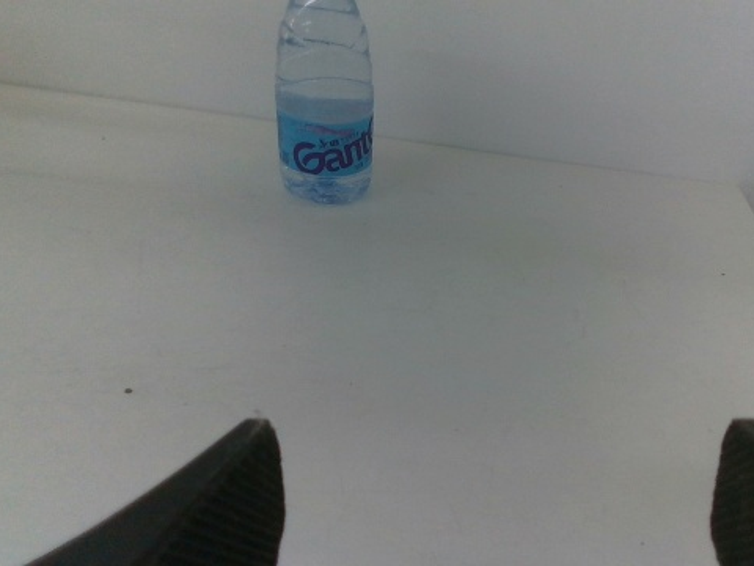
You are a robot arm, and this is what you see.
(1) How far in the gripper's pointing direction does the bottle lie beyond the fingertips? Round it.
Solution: That'd be 38 cm.
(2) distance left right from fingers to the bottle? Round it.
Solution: Looks like 10 cm to the left.
